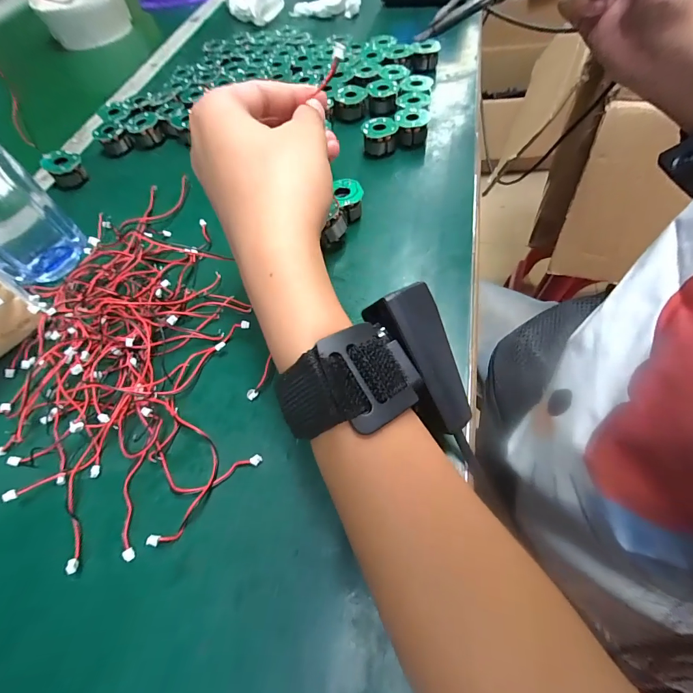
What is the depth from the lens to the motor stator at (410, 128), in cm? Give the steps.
Edges: (412, 107), (412, 149)
Physical span across the view: about 3.8 cm
Span in pixels = 149 - 107 = 42 px
Focal length: about 360 px
Distance from the camera = focal length * physical span / span in pixels = 360 * 3.8 / 42 = 32.6 cm
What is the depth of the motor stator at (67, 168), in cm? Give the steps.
Edges: (41, 167), (84, 167)
Physical span across the view: about 4.1 cm
Span in pixels = 84 - 41 = 43 px
Distance from the camera = focal length * physical span / span in pixels = 360 * 4.1 / 43 = 34.3 cm
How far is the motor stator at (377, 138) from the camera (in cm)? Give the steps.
Edges: (380, 117), (380, 158)
Physical span across the view: about 3.8 cm
Span in pixels = 158 - 117 = 41 px
Distance from the camera = focal length * physical span / span in pixels = 360 * 3.8 / 41 = 33.4 cm
